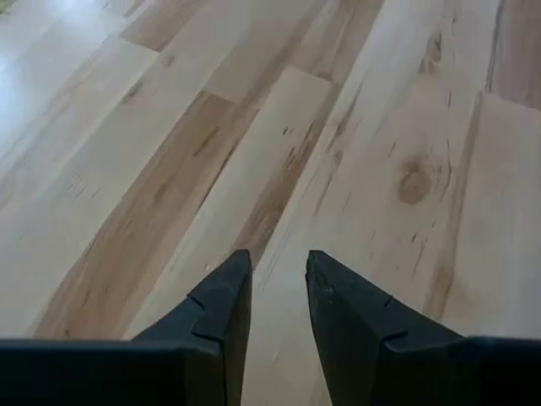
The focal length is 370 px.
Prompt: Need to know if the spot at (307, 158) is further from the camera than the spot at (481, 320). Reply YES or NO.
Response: YES

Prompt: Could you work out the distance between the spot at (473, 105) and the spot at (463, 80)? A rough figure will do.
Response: Roughly 24 mm

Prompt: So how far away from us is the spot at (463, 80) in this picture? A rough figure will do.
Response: Roughly 275 mm

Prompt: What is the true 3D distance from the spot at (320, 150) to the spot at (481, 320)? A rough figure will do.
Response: Roughly 129 mm

